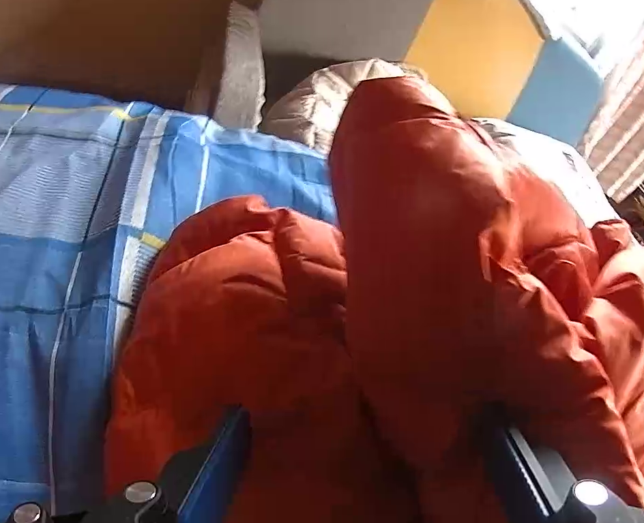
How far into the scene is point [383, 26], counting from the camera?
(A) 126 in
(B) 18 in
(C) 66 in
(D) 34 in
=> (D) 34 in
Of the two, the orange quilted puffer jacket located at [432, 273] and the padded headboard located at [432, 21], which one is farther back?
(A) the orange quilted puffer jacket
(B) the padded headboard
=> (B) the padded headboard
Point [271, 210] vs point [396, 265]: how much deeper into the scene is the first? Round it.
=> 4 in.
